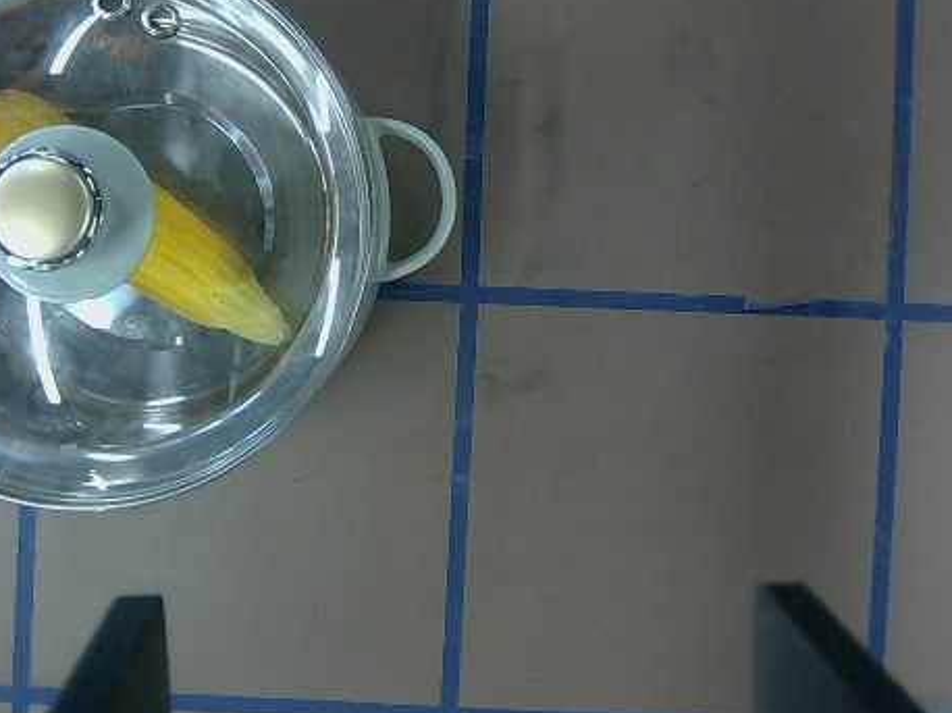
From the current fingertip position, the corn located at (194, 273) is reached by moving ten centimetres to the left, two centimetres up and thirty centimetres forward.
